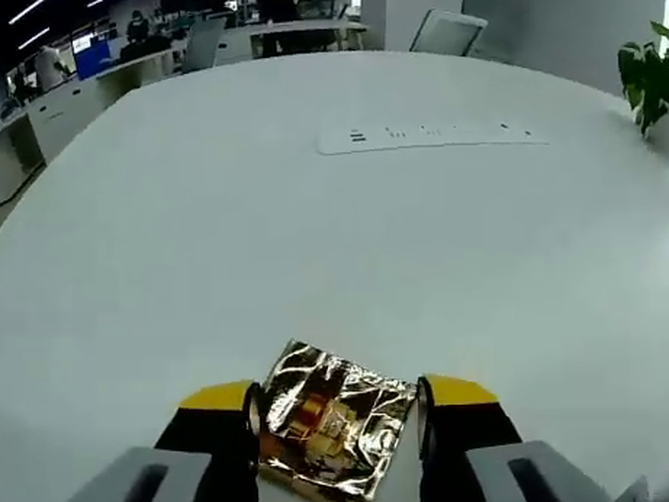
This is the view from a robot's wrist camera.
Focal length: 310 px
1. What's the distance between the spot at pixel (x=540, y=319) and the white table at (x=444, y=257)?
6.9 centimeters
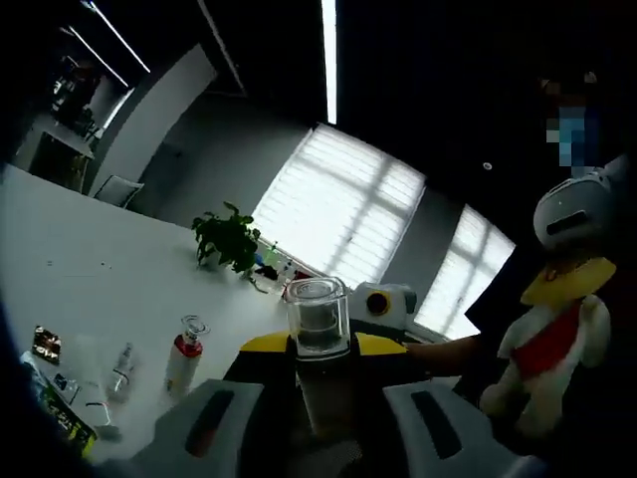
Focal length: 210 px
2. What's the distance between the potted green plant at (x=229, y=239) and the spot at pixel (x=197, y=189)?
222.3 centimeters
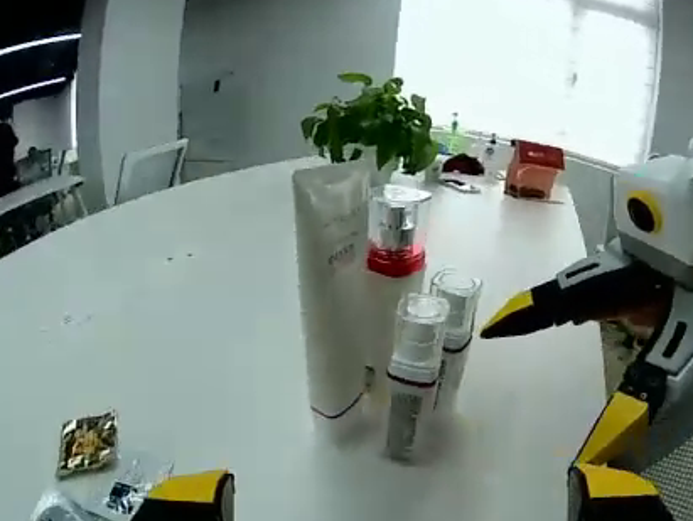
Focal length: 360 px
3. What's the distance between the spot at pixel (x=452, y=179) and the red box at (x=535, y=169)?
29.6 centimeters
